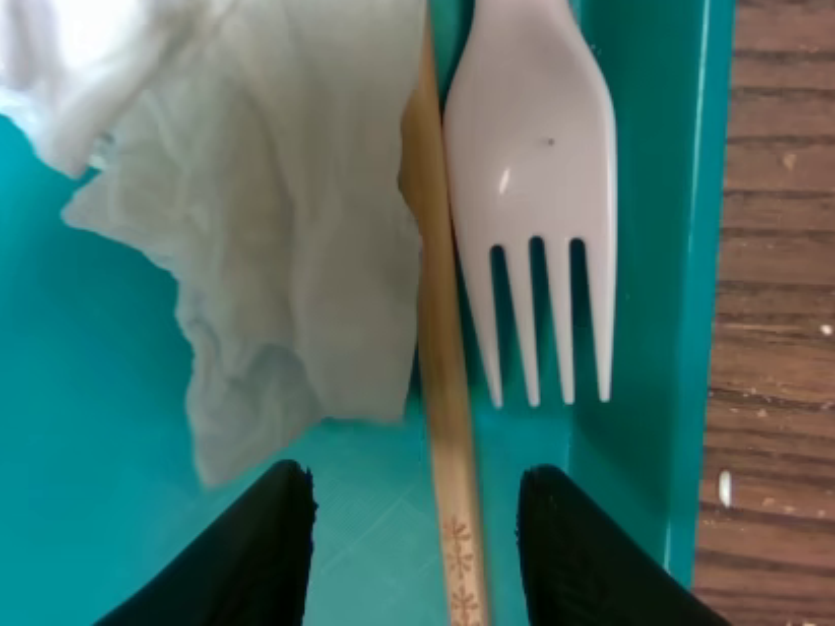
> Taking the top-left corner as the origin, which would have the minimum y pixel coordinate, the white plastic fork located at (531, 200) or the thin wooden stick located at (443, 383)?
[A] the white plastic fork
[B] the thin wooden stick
A
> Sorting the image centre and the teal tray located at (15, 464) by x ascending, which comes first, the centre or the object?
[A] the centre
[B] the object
B
